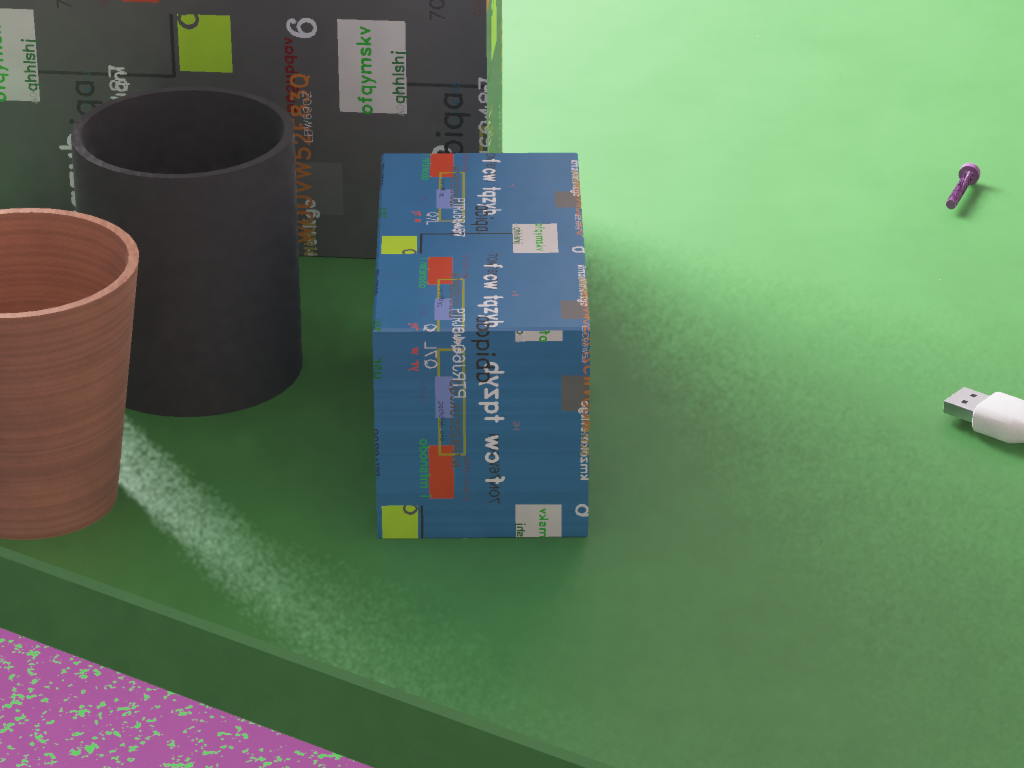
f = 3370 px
(1) Say which is nearer to the lens: the mug at pixel 200,242 or the bolt at pixel 966,179. Answer in JSON.
Solution: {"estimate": "mug"}
(2) Can you tell how far the box at pixel 481,347 is from the camera? Report lengths in cm. Answer in JSON.
Solution: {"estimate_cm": 97.9}
(3) distance from the point at 227,387 to the box at pixel 481,347? Report lengths in cm. Answer in JSON.
Solution: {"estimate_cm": 12.7}
(4) what depth is the USB stick at pixel 989,413 at
Report lengths in cm. Answer in JSON.
Solution: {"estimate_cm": 106.0}
(5) How far off is the point at 405,400 from whoever took this picture? Report lengths in cm. Answer in JSON.
Solution: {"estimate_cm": 98.7}
(6) how far the mug at pixel 200,242 from the USB stick at pixel 989,413
Report lengths in cm. Answer in JSON.
Solution: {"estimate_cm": 25.3}
